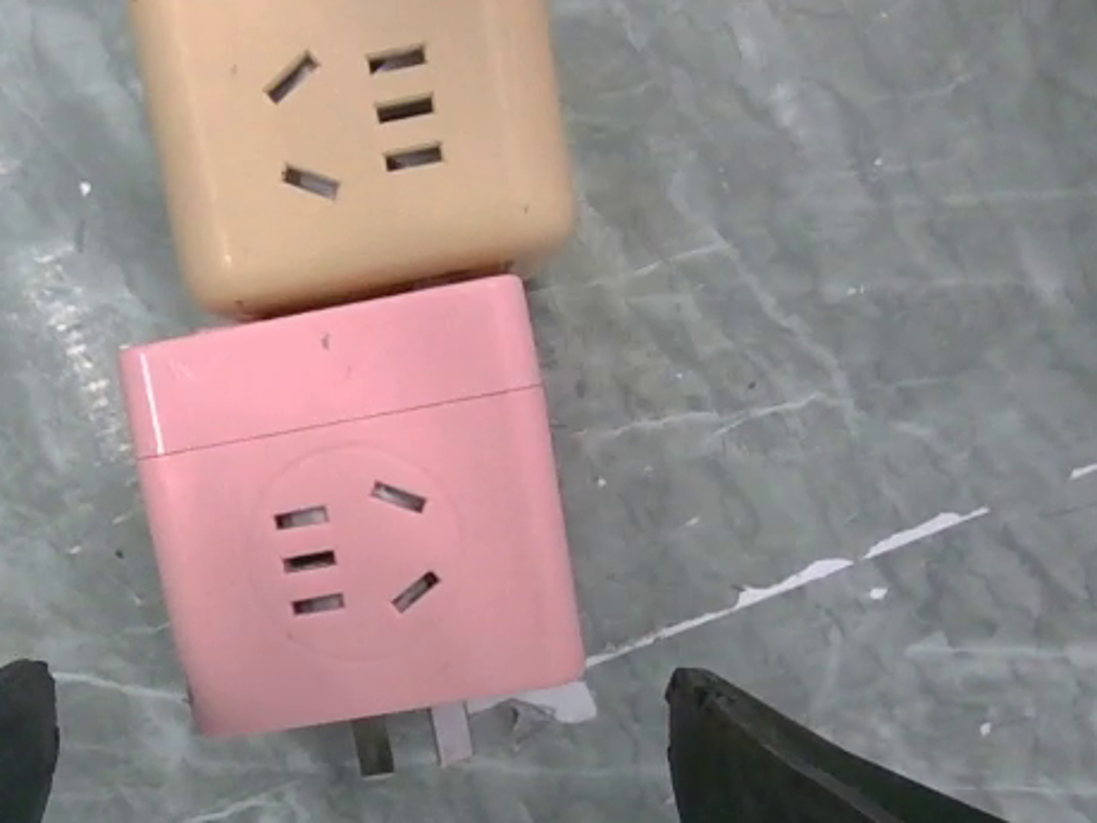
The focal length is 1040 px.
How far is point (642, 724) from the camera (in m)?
0.211
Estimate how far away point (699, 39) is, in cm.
18.7
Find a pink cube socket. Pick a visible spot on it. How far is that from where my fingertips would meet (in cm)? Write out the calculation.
Where the fingertips would meet: at (355, 686), depth ≈ 14.9 cm
Pink cube socket: at (337, 428), depth ≈ 14.4 cm
Forward = object depth - fingertip depth = 14.4 - 14.9 = -0.5 cm
Right of the fingertips ≈ -0.2 cm
Down from the fingertips ≈ -3.6 cm
Straight-line distance = √(forward² + right² + down²) = √((-0.5)² + (-0.2)² + (-3.6)²) = 3.6 cm
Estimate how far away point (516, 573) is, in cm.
14.6
